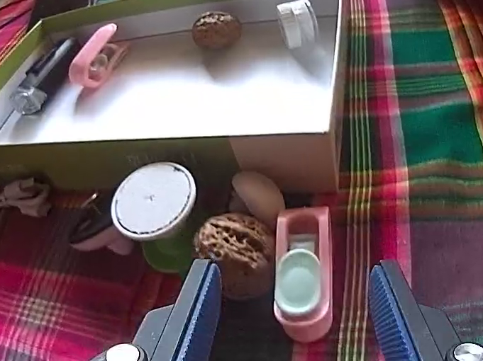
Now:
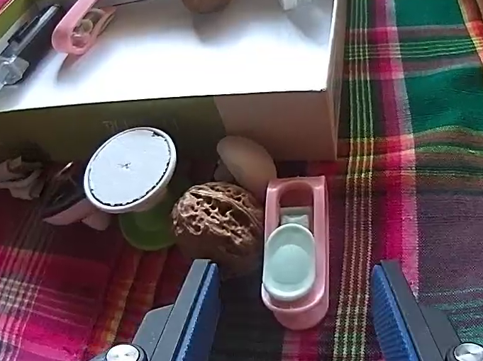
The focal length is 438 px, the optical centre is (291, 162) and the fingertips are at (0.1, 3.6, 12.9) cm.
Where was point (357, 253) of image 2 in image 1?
[357, 274]
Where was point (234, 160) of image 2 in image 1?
[248, 193]
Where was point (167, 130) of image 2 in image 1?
[187, 166]
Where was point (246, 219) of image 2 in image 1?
[260, 246]
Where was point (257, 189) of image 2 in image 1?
[268, 219]
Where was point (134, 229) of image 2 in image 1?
[156, 255]
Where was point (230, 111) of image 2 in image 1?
[243, 150]
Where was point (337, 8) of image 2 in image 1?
[339, 48]
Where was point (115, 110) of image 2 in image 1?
[138, 146]
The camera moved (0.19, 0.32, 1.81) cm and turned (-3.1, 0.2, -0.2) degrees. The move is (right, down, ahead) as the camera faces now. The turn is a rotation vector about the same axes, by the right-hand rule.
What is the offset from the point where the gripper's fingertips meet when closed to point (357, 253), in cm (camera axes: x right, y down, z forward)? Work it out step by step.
Match in image 1: (357, 274)
Lens distortion: small
Corrected for the turn = (357, 274) rotated by (3.1, -0.2, 0.2) degrees = (354, 249)
Shift in y = 249 - 253 = -4 px, too small to triangulate
Estimated depth ≈ 13.6 cm
Right of the camera = (x - centre x) · depth / focal length = (357 - 291) · 13.6 / 438 = 2.0 cm
Down from the camera = (y - centre y) · depth / focal length = (253 - 162) · 13.6 / 438 = 2.8 cm
From the fingertips = (right, down, depth) - fingertips = (2.0, 2.8, 13.6) - (0.1, 3.6, 12.9) = (1.9, -0.8, 0.7) cm
Between the fingers? maybe
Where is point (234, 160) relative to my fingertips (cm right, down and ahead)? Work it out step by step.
Match in image 1: (248, 193)
Lens distortion: too large to triangulate
Estimated depth ≈ 13.9 cm
Right of the camera = (x - centre x) · depth / focal length = (234 - 291) · 13.9 / 438 = -1.8 cm
Down from the camera = (y - centre y) · depth / focal length = (160 - 162) · 13.9 / 438 = -0.1 cm
From the fingertips = (right, down, depth) - fingertips = (-1.8, -0.1, 13.9) - (0.1, 3.6, 12.9) = (-1.9, -3.7, 1.0) cm
Between the fingers? no
